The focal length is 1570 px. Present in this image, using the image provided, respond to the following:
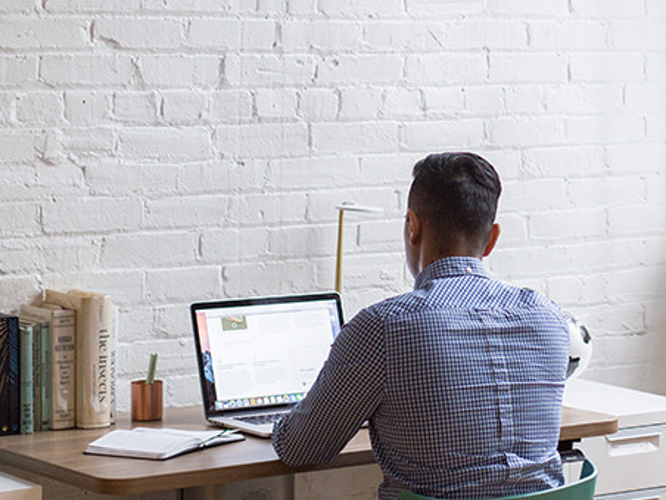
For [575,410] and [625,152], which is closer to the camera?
[575,410]

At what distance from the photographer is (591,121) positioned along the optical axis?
4204 mm

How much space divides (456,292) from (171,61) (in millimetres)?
1050

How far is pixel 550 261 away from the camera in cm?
415

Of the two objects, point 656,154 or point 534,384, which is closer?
point 534,384

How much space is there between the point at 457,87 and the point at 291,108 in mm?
488

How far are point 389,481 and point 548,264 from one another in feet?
4.71

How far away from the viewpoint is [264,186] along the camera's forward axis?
369cm

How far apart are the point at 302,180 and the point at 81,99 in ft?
1.90

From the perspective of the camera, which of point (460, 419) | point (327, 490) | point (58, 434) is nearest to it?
point (460, 419)

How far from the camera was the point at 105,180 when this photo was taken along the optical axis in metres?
3.49

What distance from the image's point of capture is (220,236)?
364 cm

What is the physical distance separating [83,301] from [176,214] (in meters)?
0.38

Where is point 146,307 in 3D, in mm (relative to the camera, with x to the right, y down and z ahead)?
(-416, 128, 3558)

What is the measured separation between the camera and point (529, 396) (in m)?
2.80

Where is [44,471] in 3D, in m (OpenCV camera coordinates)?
(-0.54, 0.41, 2.98)

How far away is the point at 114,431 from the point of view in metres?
3.20

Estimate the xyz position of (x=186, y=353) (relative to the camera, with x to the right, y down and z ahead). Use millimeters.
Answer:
(-333, 235, 3617)

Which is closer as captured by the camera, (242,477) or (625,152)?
(242,477)

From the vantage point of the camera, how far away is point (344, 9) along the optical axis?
12.4 ft

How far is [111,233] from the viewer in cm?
350

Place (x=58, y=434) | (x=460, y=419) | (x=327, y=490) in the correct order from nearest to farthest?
1. (x=460, y=419)
2. (x=58, y=434)
3. (x=327, y=490)

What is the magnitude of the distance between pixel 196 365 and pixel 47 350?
43 centimetres
